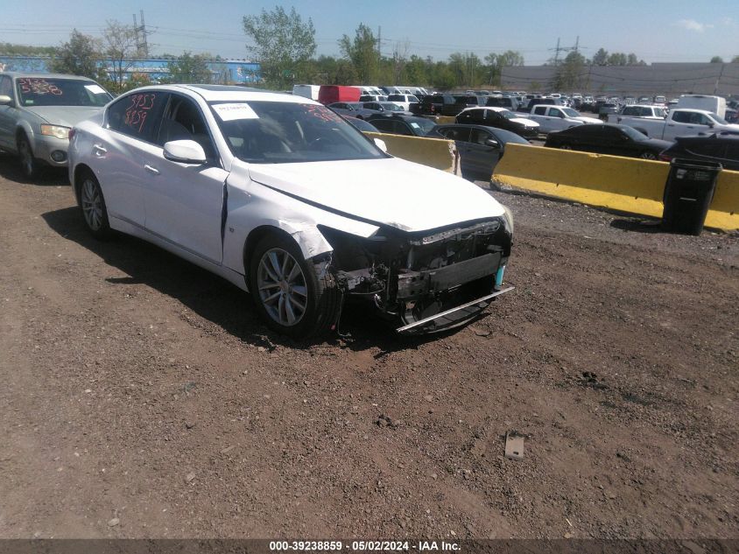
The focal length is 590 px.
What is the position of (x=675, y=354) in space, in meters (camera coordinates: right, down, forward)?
(2.31, 0.58, 4.41)

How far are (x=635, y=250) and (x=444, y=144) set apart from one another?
4.84 m

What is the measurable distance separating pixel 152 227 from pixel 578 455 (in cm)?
400

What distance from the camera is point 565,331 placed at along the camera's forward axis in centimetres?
476

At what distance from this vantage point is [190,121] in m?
5.05

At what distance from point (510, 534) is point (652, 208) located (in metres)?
7.46

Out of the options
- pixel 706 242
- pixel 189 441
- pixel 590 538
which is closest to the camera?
pixel 590 538

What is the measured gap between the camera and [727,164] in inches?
458

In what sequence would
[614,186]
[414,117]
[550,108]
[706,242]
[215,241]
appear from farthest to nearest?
[550,108], [414,117], [614,186], [706,242], [215,241]

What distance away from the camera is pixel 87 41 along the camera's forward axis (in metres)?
27.1

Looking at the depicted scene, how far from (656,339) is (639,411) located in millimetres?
1247

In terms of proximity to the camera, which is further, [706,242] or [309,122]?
[706,242]

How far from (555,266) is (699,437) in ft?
10.6

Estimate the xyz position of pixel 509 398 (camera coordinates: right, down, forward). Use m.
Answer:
(0.89, 0.78, 3.74)

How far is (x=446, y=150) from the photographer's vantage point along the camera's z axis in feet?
36.3

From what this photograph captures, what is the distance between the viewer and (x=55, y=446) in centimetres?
309

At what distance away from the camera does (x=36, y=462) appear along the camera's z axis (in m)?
2.97

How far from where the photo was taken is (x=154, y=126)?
540 cm

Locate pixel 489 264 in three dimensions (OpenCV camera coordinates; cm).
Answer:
(91, -9, 443)

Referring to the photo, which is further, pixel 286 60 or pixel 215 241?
pixel 286 60

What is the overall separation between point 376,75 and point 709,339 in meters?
73.2

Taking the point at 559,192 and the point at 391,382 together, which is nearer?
the point at 391,382

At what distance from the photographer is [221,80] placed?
45491 mm
